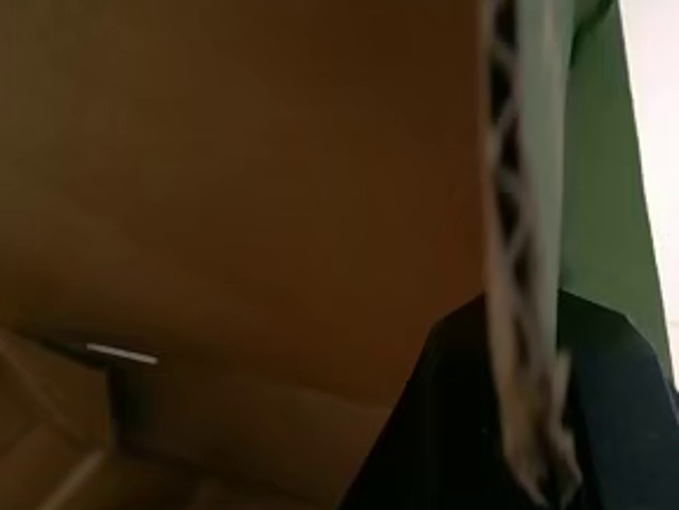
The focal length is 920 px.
**Question:** Which one is closer up, the spot at (384, 459) or the spot at (71, 438)? Reply in plain English.
**Answer:** the spot at (384, 459)

**Question:** Work out how far the spot at (130, 381) is from the camera's viewpoint. I need it in cm. A rough figure will do. Reply in plain English.
**Answer:** Depth: 28 centimetres.

**Question:** What's the spatial distance between the spot at (177, 478) and the spot at (52, 424)? I need it in cm. A rough figure will do. Reply in plain English.
**Answer:** Around 5 centimetres, point to point.

**Question:** Tell me how far into the scene the spot at (106, 466) sits, measured from the camera. I need it in cm. A rough figure will do. Reply in plain English.
**Answer:** Estimated at 31 centimetres.

**Question:** Any idea how far the spot at (130, 381) is from the spot at (384, 459)? I need it in cm. A rough figure will do. Reply in plain English.
**Answer:** 22 centimetres or so.

